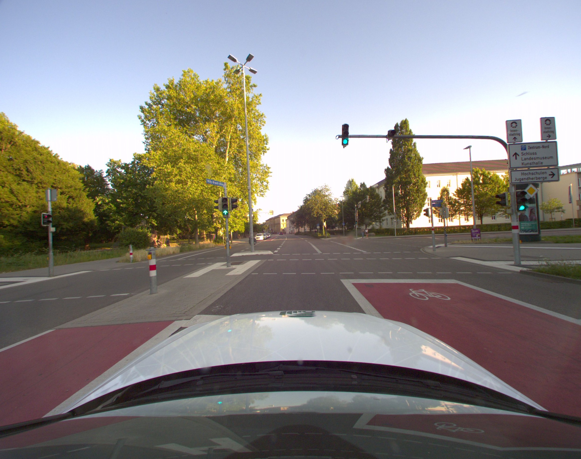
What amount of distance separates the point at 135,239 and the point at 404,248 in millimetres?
33568

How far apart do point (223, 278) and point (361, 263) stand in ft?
20.2

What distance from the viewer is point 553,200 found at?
40.7m

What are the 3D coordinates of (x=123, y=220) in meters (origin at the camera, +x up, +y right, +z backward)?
(1.45, -31.11, -39.43)

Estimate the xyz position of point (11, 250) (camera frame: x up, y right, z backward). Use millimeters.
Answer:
(-2327, -30662, -23518)

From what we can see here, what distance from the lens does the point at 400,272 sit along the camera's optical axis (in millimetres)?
7800

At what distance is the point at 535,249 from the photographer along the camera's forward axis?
502 inches

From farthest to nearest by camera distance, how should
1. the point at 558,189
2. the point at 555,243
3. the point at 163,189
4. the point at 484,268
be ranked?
the point at 558,189, the point at 163,189, the point at 555,243, the point at 484,268

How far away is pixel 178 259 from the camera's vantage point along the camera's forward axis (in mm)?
15812

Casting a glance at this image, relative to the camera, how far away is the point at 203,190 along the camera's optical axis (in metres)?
25.5

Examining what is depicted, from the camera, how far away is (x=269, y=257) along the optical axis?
13236 millimetres

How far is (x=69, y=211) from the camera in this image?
26.5m

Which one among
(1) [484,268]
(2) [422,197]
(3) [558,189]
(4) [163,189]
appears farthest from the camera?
(3) [558,189]

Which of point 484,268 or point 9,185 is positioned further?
point 9,185

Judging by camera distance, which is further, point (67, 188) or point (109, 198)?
point (109, 198)

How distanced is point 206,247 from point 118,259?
31.8 feet

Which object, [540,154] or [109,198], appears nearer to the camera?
[540,154]

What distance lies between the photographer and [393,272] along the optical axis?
25.8 ft

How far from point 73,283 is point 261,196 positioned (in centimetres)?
3371

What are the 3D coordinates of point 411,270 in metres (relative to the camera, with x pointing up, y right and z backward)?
(-1.59, 4.45, -8.28)

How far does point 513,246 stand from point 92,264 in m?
29.1

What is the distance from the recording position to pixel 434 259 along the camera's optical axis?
36.3ft

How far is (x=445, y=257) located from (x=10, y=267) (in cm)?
2548
